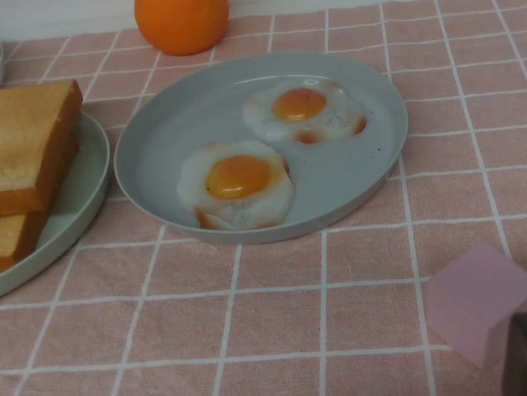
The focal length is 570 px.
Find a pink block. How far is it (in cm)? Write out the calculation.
Location: (478, 294)
Opposite edges: (447, 342), (510, 259)
Size in the image = √((510 − 447)² + (342 − 259)²) = 104 px
Real size ≈ 4.6 cm
Distance from the camera = focal length × real size ÷ size in the image = 570 × 4.6 ÷ 104 = 25.2 cm
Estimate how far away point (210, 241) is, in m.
0.31
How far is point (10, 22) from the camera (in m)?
0.56
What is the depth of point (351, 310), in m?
0.28
